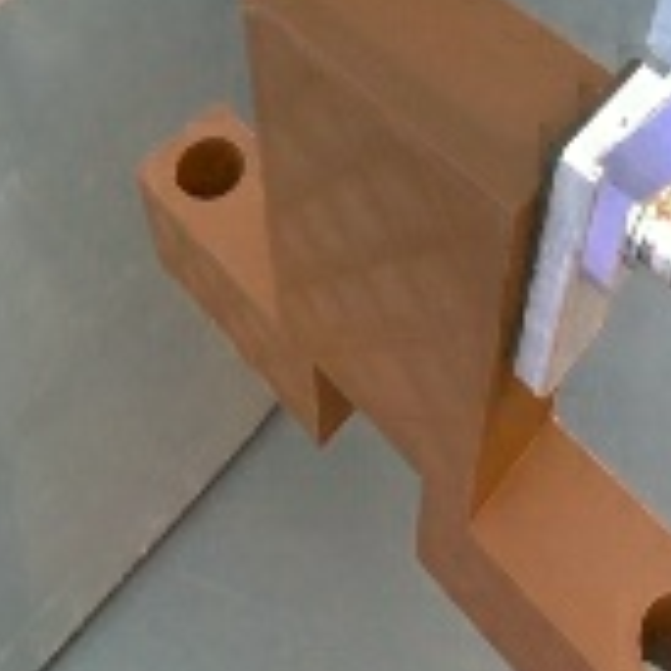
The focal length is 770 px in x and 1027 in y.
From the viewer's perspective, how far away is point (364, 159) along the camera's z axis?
13.9 centimetres

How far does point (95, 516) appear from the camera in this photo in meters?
0.389

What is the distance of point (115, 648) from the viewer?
385 mm

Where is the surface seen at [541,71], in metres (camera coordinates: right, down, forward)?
(0.036, -0.034, 0.132)

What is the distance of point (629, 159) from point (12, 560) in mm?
341

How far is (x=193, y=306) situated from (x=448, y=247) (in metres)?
0.301

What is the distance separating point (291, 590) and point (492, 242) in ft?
0.987

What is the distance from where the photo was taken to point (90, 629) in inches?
15.40

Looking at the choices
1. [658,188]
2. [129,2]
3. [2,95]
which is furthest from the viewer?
[129,2]

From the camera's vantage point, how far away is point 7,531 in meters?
0.367

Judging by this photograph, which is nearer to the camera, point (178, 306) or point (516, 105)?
point (516, 105)

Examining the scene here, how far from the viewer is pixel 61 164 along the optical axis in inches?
14.94

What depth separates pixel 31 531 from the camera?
373mm

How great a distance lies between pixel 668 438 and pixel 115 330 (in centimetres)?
29.0

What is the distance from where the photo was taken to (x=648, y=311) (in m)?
0.398

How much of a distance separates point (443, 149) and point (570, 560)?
85mm

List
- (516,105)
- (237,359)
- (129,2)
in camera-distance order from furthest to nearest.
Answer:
(237,359) → (129,2) → (516,105)

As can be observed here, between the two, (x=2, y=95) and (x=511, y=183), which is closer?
(x=511, y=183)

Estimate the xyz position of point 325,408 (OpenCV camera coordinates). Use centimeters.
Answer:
(-0.3, 1.5, 21.3)

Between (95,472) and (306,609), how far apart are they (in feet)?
0.388

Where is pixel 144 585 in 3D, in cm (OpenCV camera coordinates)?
(-9.9, 9.8, 40.1)

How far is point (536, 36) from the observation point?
0.137 metres

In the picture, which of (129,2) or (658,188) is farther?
(129,2)
